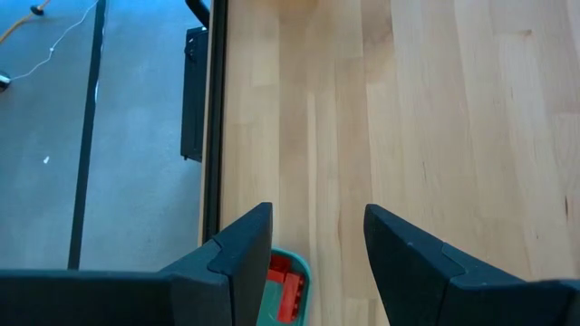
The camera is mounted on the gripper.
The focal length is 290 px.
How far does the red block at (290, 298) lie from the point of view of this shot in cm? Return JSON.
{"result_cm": 40.1}

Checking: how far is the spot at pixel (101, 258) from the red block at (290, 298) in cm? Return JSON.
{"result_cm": 151.5}

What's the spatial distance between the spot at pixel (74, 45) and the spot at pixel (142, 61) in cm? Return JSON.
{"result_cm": 58.9}

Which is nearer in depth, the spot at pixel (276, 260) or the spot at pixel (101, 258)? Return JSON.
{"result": "spot at pixel (276, 260)"}

